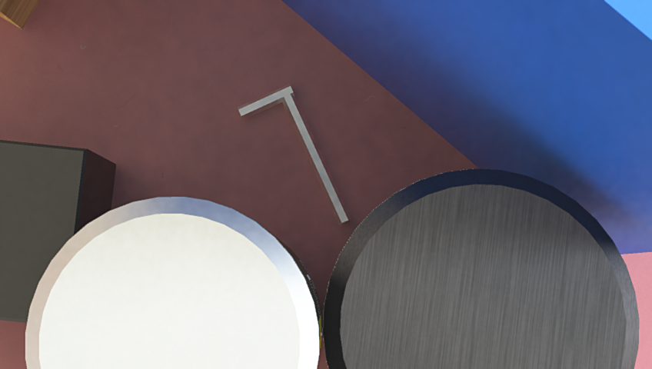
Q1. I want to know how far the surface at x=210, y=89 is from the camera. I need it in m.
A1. 0.410

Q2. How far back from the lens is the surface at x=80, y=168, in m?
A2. 0.358

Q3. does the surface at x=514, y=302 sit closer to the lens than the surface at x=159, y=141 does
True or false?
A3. true

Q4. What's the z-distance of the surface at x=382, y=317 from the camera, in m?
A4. 0.295

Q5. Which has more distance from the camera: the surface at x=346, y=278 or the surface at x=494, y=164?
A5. surface at x=494, y=164

